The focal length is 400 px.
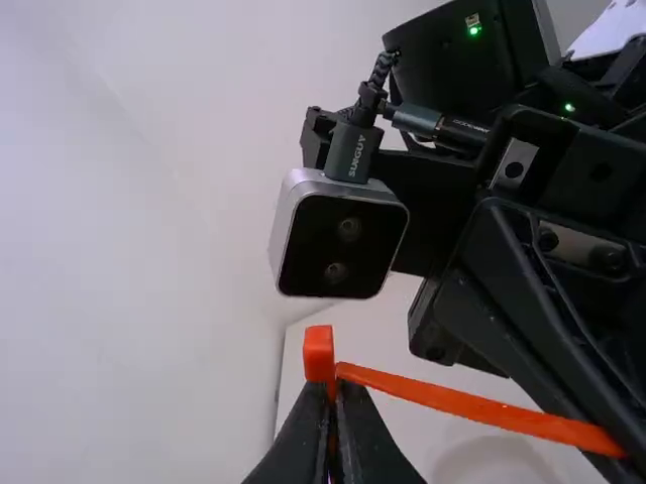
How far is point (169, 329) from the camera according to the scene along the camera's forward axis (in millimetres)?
617

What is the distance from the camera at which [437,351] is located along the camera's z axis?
0.507 feet

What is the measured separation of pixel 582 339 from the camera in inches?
3.57

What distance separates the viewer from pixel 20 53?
0.624 metres

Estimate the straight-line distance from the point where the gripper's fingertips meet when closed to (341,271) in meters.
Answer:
0.052

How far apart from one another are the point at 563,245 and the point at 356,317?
0.800 m

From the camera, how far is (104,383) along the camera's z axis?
18.19 inches

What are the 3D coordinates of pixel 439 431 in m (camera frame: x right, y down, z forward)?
(0.152, 0.261, 0.550)

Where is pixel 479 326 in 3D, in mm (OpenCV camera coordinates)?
(44, 24, 116)

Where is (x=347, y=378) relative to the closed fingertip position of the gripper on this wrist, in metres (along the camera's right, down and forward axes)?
(0.003, -0.006, -0.011)

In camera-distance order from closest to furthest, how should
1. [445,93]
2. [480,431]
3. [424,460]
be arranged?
[445,93]
[480,431]
[424,460]

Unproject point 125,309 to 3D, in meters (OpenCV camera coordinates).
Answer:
(-0.291, 0.089, 0.554)

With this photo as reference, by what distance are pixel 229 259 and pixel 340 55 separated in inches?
20.22

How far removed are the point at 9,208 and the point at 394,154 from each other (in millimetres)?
519

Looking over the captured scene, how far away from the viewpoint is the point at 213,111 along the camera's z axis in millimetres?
813

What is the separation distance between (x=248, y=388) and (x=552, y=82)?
0.700 meters

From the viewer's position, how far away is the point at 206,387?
2.055 feet

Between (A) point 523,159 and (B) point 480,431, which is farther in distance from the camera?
(B) point 480,431

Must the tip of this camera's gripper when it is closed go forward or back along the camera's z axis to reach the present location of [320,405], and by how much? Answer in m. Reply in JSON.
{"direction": "back", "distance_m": 0.022}

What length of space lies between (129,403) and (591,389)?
1.725 ft

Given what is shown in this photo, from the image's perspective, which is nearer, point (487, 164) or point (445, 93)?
point (487, 164)

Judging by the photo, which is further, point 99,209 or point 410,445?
point 99,209

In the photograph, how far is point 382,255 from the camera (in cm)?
14.1

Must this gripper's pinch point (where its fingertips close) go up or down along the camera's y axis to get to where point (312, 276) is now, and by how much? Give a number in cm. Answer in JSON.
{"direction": "up", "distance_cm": 2.4}

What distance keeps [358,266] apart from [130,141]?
0.808 m

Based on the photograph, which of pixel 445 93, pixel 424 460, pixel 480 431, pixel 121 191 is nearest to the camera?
pixel 445 93

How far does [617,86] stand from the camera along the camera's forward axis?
0.637 ft
